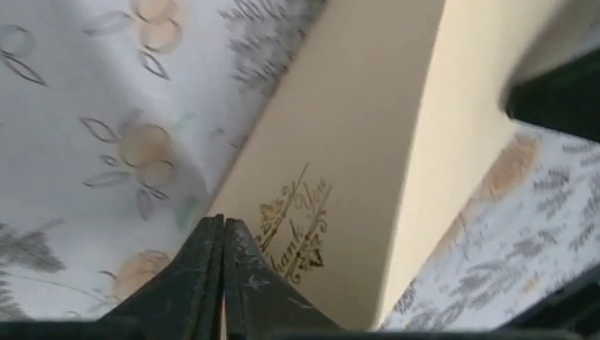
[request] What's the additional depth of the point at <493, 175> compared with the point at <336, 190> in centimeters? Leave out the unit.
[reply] 8.0
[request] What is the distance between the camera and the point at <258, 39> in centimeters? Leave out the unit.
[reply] 14.3
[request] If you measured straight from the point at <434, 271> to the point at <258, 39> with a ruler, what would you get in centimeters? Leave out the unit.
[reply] 14.8
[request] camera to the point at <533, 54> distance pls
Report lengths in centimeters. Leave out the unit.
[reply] 20.4
